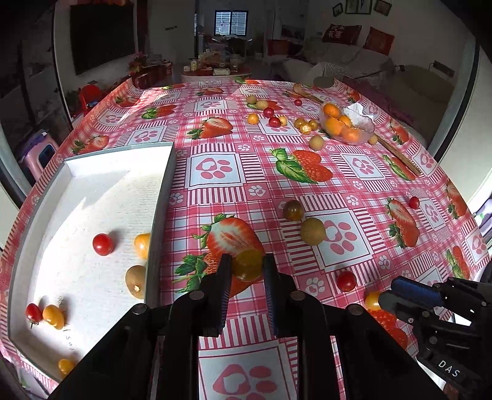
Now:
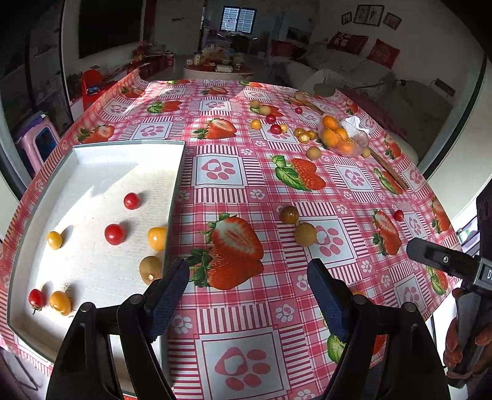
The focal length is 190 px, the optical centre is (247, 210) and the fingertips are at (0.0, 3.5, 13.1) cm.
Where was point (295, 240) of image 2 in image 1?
[301, 239]
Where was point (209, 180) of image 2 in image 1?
[204, 180]
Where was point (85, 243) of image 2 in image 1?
[77, 255]
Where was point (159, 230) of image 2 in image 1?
[145, 236]
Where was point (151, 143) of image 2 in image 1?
[140, 148]
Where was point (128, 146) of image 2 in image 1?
[118, 153]
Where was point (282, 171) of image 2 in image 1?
[283, 164]
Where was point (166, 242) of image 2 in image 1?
[149, 249]
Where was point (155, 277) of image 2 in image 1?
[141, 288]
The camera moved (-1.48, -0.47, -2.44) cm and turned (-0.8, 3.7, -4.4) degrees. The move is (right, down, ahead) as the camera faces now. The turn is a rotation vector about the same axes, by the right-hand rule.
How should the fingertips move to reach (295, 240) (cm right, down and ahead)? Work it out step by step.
Match in image 1: (301, 239)
Lens distortion: small
With the camera's turn undone = (301, 239) rotated by (0.8, -3.7, 4.4) degrees = (286, 239)
Shift in x = 286 - 295 = -9 px, too small to triangulate
Depth by eye ≈ 20.6 cm
Right of the camera ≈ 5.3 cm
Down from the camera ≈ 3.4 cm
Offset = (right, down, depth) - fingertips = (5.3, 3.4, 20.6) - (0.0, 3.5, 13.1) = (5.3, -0.1, 7.5) cm
Between the fingers? no
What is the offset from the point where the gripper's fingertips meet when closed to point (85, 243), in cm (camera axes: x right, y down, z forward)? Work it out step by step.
Match in image 1: (77, 255)
Lens distortion: too large to triangulate
Depth by eye ≈ 15.3 cm
Right of the camera ≈ -18.2 cm
Down from the camera ≈ 3.7 cm
Offset = (right, down, depth) - fingertips = (-18.2, 3.7, 15.3) - (0.0, 3.5, 13.1) = (-18.2, 0.2, 2.2) cm
Between the fingers? no
